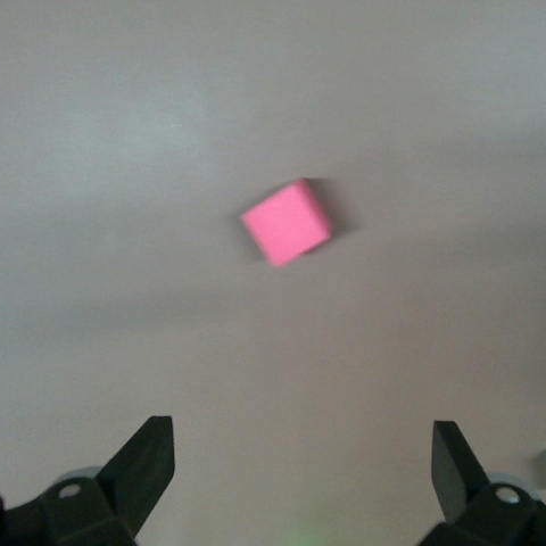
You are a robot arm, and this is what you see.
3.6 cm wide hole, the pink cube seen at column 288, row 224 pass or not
no
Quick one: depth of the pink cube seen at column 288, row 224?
Its depth is about 41.4 cm.
